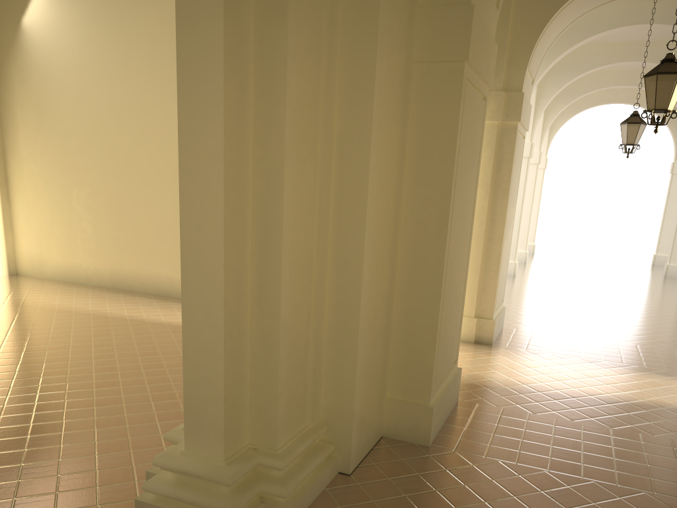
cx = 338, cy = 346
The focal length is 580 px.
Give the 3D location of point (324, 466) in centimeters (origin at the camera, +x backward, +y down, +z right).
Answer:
(-499, 104, -12)

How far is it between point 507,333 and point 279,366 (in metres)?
7.41

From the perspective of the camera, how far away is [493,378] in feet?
26.6

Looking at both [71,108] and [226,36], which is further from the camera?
[71,108]

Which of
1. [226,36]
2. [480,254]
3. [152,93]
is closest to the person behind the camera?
[226,36]

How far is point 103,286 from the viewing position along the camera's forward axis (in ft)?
42.5

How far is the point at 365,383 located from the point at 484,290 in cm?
522

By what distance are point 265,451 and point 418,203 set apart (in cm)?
267

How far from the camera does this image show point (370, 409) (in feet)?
18.0

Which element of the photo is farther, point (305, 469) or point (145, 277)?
point (145, 277)

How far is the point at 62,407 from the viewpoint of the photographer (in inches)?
249

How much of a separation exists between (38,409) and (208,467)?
10.0 ft

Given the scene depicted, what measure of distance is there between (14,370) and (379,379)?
4870 millimetres

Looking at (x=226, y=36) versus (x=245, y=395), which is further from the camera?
(x=245, y=395)

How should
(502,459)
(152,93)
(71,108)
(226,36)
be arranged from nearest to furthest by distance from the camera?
(226,36)
(502,459)
(152,93)
(71,108)

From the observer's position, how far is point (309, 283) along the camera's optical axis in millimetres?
4572

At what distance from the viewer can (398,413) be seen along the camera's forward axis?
5907 mm

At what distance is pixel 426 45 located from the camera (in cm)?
501

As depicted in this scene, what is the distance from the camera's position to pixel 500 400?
727 cm

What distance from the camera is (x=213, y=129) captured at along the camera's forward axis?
3.67 m

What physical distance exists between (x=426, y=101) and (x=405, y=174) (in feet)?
2.13

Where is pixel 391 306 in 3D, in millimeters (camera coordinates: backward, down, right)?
(-5601, -385, 508)

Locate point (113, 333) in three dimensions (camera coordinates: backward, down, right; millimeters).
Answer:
(-9333, -215, -3629)
